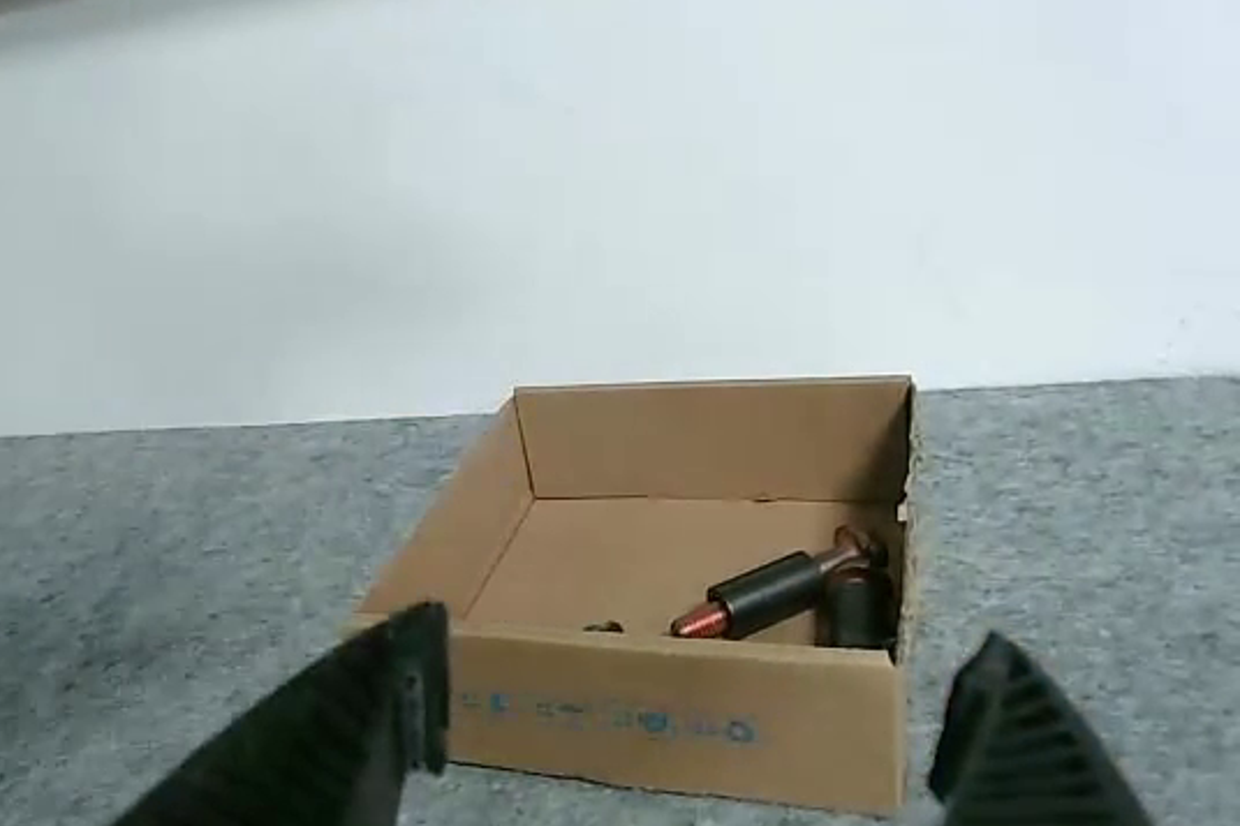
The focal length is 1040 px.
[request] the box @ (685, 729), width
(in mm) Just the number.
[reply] 166
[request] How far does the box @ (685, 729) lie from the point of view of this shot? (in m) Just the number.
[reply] 0.272
